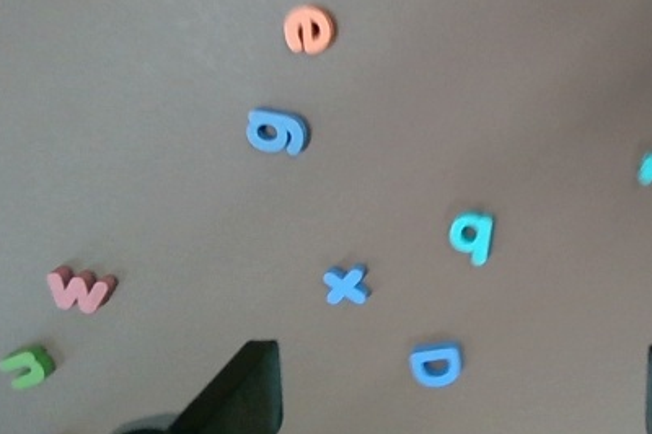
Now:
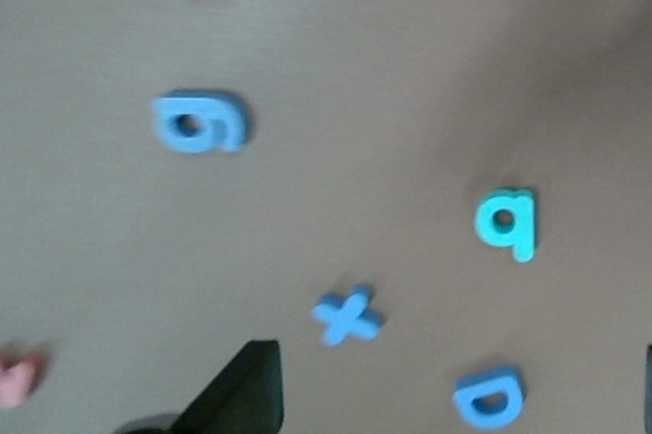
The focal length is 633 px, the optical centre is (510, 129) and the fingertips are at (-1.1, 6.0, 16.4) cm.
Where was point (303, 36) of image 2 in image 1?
[358, 87]
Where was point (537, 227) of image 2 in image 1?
[491, 242]
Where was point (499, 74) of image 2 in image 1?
[483, 134]
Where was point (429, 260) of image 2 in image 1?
[412, 253]
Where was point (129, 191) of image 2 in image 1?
[215, 170]
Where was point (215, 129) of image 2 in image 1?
[285, 138]
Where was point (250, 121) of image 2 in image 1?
[309, 136]
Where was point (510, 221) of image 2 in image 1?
[473, 235]
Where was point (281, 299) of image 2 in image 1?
[302, 264]
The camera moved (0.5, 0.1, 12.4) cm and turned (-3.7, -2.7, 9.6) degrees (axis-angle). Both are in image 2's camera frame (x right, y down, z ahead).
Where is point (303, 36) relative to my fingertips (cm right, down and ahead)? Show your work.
In image 1: (358, 87)
Lens distortion: small
Without the rotation = (358, 87) rotated by (3.7, 2.7, -9.6) degrees = (380, 70)
Shift in x = 380 - 303 = 77 px
Pixels from centre = 380 - 510 = -130 px
Depth = (focal length · move right - pixels from centre · move ahead) / shift = (633 · 0.5 - (-130) · 12.4) / 77 = (316.5 - (-1612)) / 77 = 1928.5 / 77 = 25.0 cm
Right of the camera = (x - centre x) · depth / focal length = (303 - 510) · 25.0 / 633 = -8.2 cm
Down from the camera = (y - centre y) · depth / focal length = (36 - 129) · 25.0 / 633 = -3.7 cm
Offset = (right, down, depth) - fingertips = (-8.2, -3.7, 25.0) - (-1.1, 6.0, 16.4) = (-7.1, -9.7, 8.6) cm
Between the fingers? no
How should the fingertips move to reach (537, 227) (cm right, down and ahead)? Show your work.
In image 1: (491, 242)
Lens distortion: small, but there's too little parallax to triangulate reliably
Depth ≈ 28.1 cm
Right of the camera = (x - centre x) · depth / focal length = (537 - 510) · 28.1 / 633 = 1.2 cm
Down from the camera = (y - centre y) · depth / focal length = (227 - 129) · 28.1 / 633 = 4.4 cm
Offset = (right, down, depth) - fingertips = (1.2, 4.4, 28.1) - (-1.1, 6.0, 16.4) = (2.3, -1.6, 11.7) cm
Between the fingers? no
